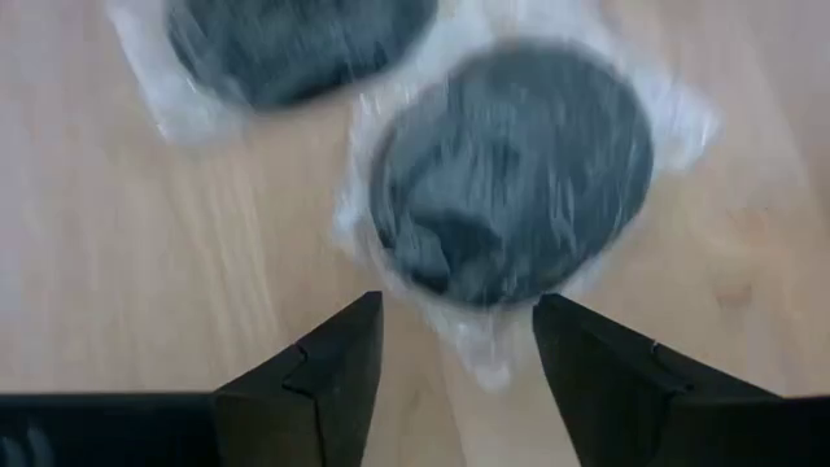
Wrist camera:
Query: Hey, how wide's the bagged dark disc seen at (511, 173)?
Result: approx. 10.4 centimetres
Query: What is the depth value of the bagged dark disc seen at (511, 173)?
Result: approx. 13.7 centimetres
